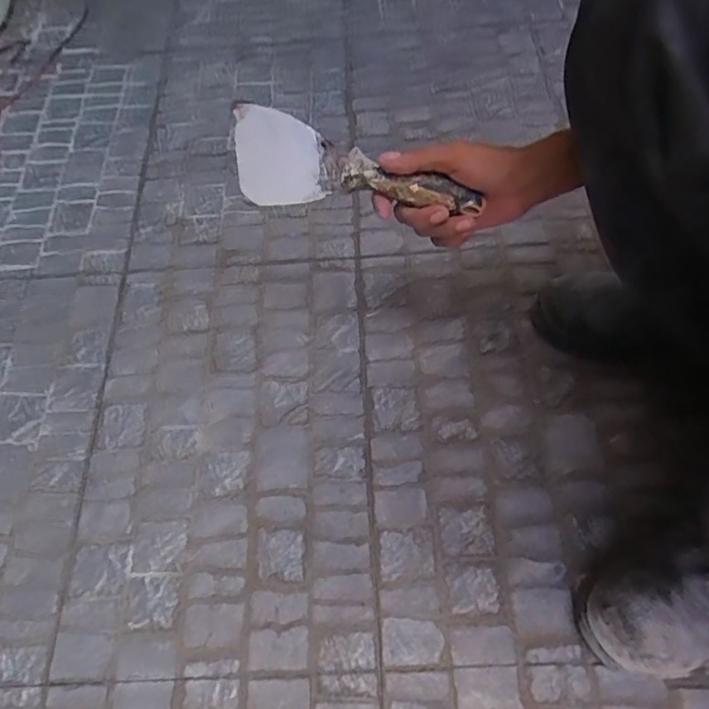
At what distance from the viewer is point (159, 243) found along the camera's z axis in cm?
68.0

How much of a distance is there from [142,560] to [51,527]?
10.2cm

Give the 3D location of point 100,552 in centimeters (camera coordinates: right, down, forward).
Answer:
(-24.8, 19.4, 51.6)

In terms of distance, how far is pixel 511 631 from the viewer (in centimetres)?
47.3

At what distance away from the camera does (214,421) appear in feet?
1.879

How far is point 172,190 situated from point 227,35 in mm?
318

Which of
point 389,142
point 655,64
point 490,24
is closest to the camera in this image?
point 655,64

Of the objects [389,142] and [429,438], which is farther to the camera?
[389,142]

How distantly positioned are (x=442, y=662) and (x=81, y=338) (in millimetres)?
516

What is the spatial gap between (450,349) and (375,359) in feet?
0.277

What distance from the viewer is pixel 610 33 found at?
0.271 metres

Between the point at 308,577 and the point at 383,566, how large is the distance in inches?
2.79

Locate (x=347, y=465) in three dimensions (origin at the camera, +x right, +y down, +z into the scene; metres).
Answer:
(-0.007, 0.114, 0.542)

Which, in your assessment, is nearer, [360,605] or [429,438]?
[360,605]

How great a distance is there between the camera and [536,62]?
2.641 ft

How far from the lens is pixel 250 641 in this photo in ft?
1.563

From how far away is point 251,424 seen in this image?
22.40 inches

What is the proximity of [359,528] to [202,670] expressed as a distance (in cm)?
18.4

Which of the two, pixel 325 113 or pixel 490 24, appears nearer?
pixel 325 113

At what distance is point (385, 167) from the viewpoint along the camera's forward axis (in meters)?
0.418

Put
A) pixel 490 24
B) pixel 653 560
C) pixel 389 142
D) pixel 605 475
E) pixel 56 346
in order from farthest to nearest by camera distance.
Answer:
1. pixel 490 24
2. pixel 389 142
3. pixel 56 346
4. pixel 605 475
5. pixel 653 560

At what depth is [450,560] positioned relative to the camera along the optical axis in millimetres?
501

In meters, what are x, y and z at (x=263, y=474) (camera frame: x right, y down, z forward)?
(-0.093, 0.123, 0.542)
